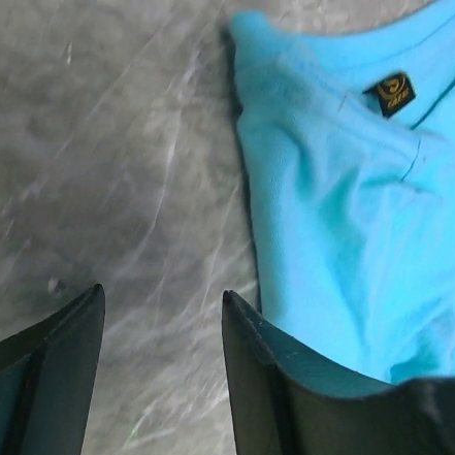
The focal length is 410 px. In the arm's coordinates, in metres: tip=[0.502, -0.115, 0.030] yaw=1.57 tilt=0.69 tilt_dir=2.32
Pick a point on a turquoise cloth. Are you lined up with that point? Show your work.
Turquoise cloth: pixel (380, 216)
Where the gripper would land if it went straight down: (145, 281)
Offset right in the image: about 0.117 m
Offset up in the image: about 0.013 m
Image right, in the arm's axes = (cos(yaw), sin(yaw)) = (cos(1.57), sin(1.57)) = (0.001, 1.000)
Image up, in the arm's axes = (-sin(yaw), cos(yaw)) = (-1.000, 0.001)
Move = offset right * image right + offset up * image up = 0.117 * (0.001, 1.000) + 0.013 * (-1.000, 0.001) = (-0.013, 0.117) m
Goal = tip + move = (0.502, -0.115) + (-0.013, 0.117) = (0.489, 0.002) m
Length of the move = sqrt((-0.013)^2 + 0.117^2) = 0.118 m
Lined up (within 0.02 m)? 0.118 >= 0.02, so no
